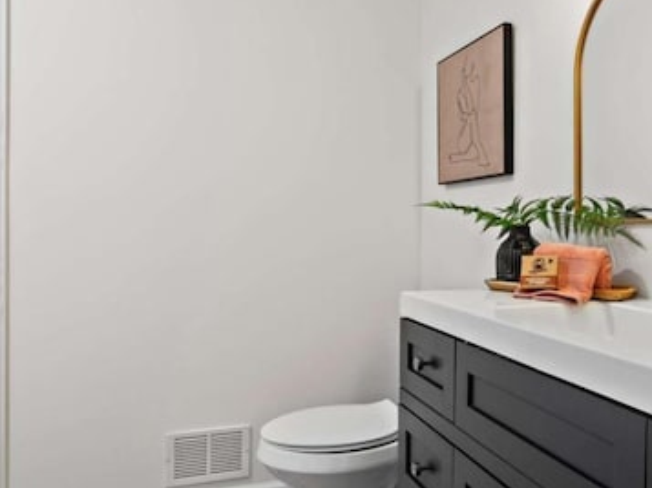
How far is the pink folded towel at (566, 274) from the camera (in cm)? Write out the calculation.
Edges: (522, 269), (612, 278)
True size ≈ 21.1 cm
Size in the image = sqrt((612 - 522)^2 + (278 - 269)^2) = 90 px
Focal length ≈ 570 px
Depth = focal length * true size / size in the image = 570 * 21.1 / 90 = 133.6 cm
